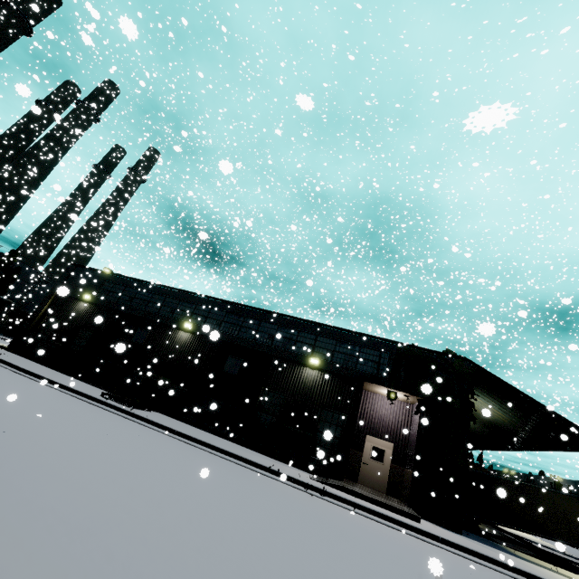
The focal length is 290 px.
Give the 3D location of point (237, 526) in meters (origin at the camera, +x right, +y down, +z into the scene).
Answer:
(-0.98, 4.47, 5.46)

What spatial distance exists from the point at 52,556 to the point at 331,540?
5809 millimetres

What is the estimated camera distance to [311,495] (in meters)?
10.7

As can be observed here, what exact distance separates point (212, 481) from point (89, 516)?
14.6 ft

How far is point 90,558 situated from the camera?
10.3 ft

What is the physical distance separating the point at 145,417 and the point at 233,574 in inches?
444

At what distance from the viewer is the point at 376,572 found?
570cm

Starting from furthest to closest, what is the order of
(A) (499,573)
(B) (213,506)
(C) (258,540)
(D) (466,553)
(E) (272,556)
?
(D) (466,553) → (A) (499,573) → (B) (213,506) → (C) (258,540) → (E) (272,556)

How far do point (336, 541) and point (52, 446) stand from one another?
260 inches

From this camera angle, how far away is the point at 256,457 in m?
13.5

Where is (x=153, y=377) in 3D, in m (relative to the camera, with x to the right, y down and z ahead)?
(-8.71, 5.64, 18.52)

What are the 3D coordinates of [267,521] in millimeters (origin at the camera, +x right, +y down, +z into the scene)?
(-482, 5044, 6293)

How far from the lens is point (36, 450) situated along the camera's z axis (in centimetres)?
562

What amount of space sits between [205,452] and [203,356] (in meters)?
7.59

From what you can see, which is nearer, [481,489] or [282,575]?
[282,575]

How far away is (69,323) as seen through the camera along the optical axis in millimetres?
21766

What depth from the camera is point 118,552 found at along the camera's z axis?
3408 millimetres

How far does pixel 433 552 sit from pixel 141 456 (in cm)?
928

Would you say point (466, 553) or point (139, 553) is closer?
point (139, 553)

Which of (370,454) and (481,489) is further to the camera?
(481,489)

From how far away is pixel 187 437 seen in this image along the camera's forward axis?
41.5 ft

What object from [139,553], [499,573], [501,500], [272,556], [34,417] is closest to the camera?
[139,553]

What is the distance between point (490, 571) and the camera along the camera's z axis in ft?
30.2
